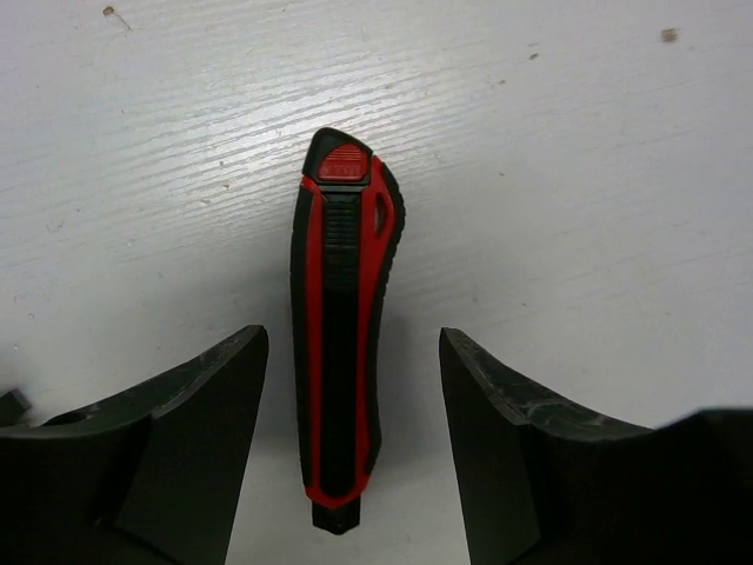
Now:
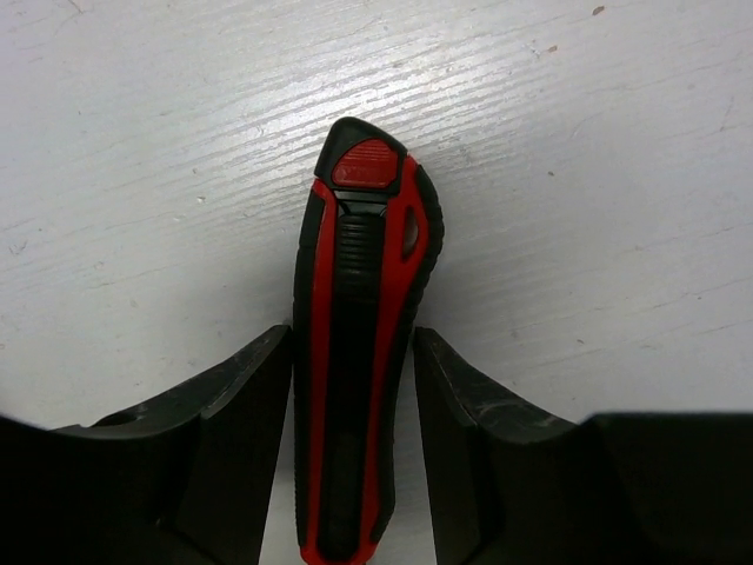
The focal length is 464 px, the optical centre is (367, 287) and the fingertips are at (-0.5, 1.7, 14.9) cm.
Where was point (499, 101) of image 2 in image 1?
[464, 118]
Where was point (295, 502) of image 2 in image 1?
[299, 448]
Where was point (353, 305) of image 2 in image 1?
[339, 274]
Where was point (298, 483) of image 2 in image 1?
[301, 432]
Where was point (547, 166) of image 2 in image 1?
[498, 168]
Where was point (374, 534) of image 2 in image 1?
[367, 467]
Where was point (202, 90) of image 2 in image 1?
[231, 97]
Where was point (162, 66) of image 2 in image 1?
[199, 77]
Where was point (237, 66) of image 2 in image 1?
[261, 80]
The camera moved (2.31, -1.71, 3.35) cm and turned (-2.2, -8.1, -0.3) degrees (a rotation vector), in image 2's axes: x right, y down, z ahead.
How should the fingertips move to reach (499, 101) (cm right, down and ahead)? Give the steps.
Match in image 1: (464, 118)
Lens distortion: small
Corrected for the turn = (464, 118) rotated by (2.2, 8.1, 0.3) degrees = (538, 91)
Parallax in x = 538 - 499 = 39 px
Pixels from centre = 538 - 367 = 171 px
Depth = (focal length · move right - pixels from centre · move ahead) / parallax = (464 · 2.31 - 171 · 3.35) / 39 = (1071.84 - 572.85) / 39 = 498.99 / 39 = 12.8 cm
Right of the camera = (x - centre x) · depth / focal length = (499 - 367) · 12.8 / 464 = 3.6 cm
Down from the camera = (y - centre y) · depth / focal length = (101 - 287) · 12.8 / 464 = -5.1 cm
From the fingertips = (right, down, depth) - fingertips = (3.6, -5.1, 12.8) - (-0.5, 1.7, 14.9) = (4.1, -6.8, -2.1) cm
Between the fingers? no
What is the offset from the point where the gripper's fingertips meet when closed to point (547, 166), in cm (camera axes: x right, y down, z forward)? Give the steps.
Match in image 1: (498, 168)
Lens distortion: small
Corrected for the turn = (498, 168) rotated by (2.2, 8.1, 0.3) degrees = (575, 143)
Parallax in x = 575 - 547 = 28 px
Pixels from centre = 575 - 367 = 208 px
Depth = (focal length · move right - pixels from centre · move ahead) / parallax = (464 · 2.31 - 208 · 3.35) / 28 = (1071.84 - 696.8) / 28 = 375.04 / 28 = 13.4 cm
Right of the camera = (x - centre x) · depth / focal length = (547 - 367) · 13.4 / 464 = 5.2 cm
Down from the camera = (y - centre y) · depth / focal length = (166 - 287) · 13.4 / 464 = -3.5 cm
From the fingertips = (right, down, depth) - fingertips = (5.2, -3.5, 13.4) - (-0.5, 1.7, 14.9) = (5.7, -5.2, -1.5) cm
Between the fingers? no
